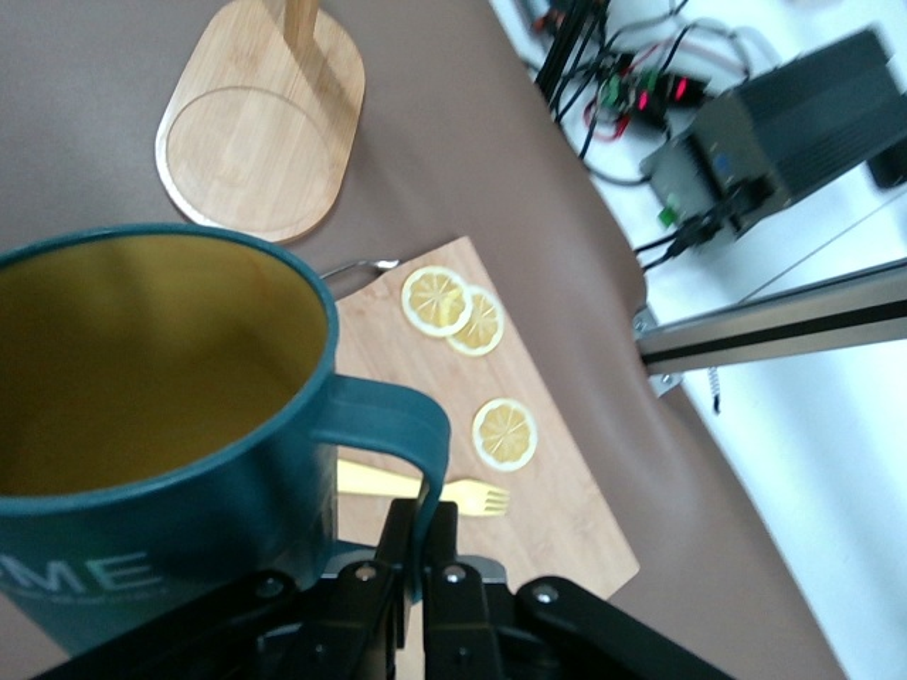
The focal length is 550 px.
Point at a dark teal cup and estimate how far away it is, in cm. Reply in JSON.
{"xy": [177, 410], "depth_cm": 16.3}
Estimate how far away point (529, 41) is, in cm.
56.1
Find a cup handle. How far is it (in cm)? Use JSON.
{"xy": [398, 421], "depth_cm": 11.5}
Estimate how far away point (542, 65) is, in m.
0.559
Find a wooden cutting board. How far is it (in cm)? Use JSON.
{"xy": [559, 530], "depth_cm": 45.8}
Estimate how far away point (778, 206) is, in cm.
49.1
